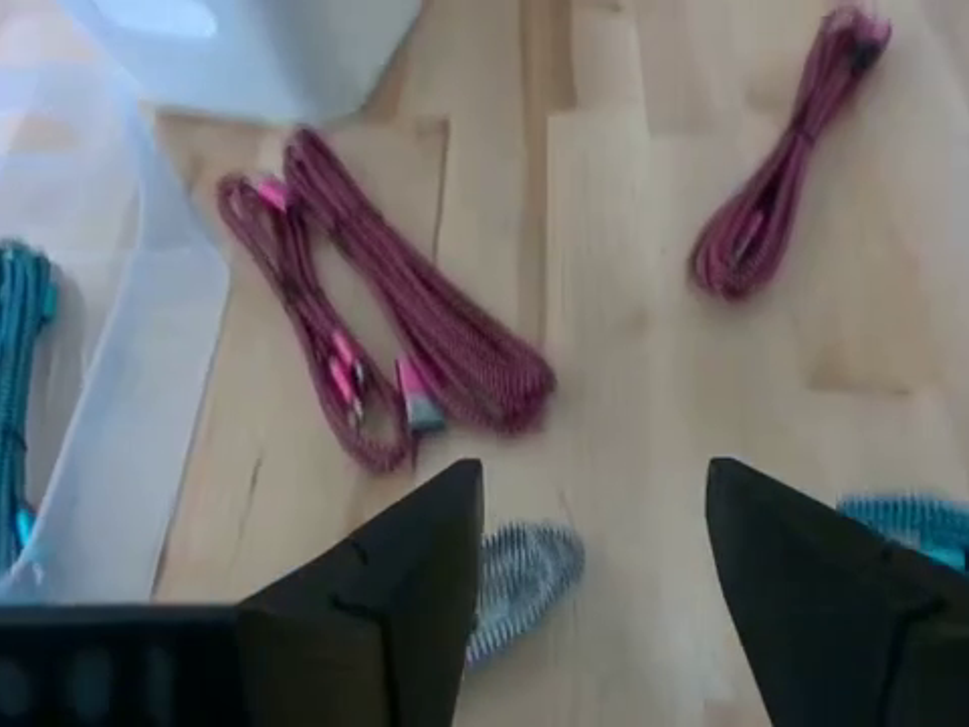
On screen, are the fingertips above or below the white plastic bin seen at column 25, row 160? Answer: In the image, the fingertips are below the white plastic bin seen at column 25, row 160.
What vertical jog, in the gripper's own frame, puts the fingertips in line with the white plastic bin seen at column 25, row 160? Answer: Shift 1.7 in up.
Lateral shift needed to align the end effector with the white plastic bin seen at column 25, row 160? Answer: Maybe 10.1 in left.
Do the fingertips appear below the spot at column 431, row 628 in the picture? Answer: No.
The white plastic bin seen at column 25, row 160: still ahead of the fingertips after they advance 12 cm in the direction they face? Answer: yes
